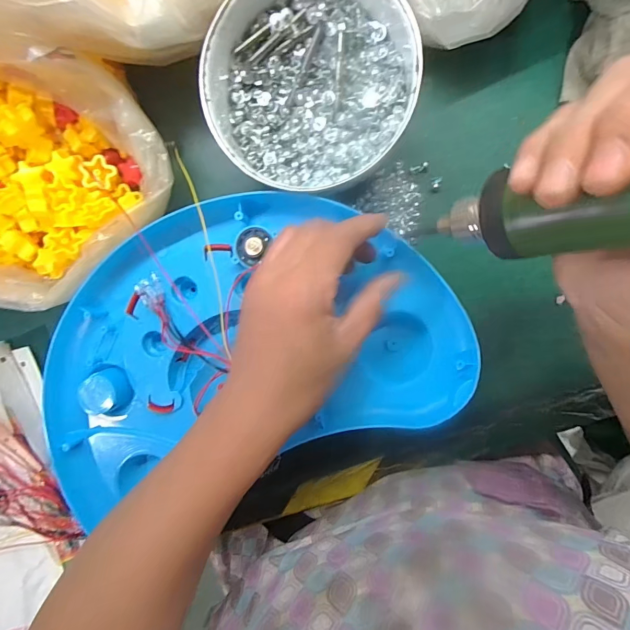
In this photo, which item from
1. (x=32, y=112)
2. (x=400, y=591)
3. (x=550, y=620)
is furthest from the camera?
(x=32, y=112)

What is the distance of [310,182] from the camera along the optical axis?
11.31 inches

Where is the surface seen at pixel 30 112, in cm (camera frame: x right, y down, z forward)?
(-20.3, -14.4, 27.3)

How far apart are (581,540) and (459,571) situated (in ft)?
0.229

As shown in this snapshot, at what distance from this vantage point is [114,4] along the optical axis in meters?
0.217

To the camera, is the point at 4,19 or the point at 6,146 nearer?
the point at 4,19

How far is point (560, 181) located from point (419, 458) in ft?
0.866

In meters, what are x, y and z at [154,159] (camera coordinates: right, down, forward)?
(-0.117, -0.114, 0.279)

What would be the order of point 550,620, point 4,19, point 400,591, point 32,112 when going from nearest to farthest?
point 550,620, point 400,591, point 4,19, point 32,112

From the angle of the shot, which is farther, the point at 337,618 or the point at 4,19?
the point at 4,19

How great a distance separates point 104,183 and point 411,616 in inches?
13.85

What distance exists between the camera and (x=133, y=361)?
0.312m

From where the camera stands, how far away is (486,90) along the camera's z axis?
0.294 meters

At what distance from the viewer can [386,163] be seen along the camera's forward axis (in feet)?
0.989

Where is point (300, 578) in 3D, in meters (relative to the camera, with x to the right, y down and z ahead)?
(-0.009, 0.156, 0.226)

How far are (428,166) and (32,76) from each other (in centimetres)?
28.7

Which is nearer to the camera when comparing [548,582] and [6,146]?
[548,582]

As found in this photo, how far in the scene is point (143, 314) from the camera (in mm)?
304

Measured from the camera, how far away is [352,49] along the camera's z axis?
0.278 metres

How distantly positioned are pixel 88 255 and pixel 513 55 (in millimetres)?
356

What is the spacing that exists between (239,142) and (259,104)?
0.107ft

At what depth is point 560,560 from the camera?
0.614 feet

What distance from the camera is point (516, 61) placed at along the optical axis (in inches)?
11.35
